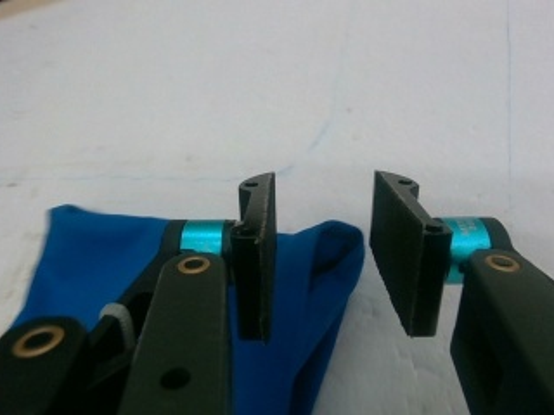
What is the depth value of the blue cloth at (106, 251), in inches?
I'd say 7.6 inches.

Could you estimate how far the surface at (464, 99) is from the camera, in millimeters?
Close to 150 millimeters.

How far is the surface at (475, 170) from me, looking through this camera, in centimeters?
That's 13.6 centimeters.

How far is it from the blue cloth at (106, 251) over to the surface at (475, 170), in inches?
My estimate is 6.8 inches.

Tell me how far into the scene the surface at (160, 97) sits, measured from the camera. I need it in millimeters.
Its depth is about 237 millimeters.

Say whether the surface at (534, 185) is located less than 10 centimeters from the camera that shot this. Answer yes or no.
no

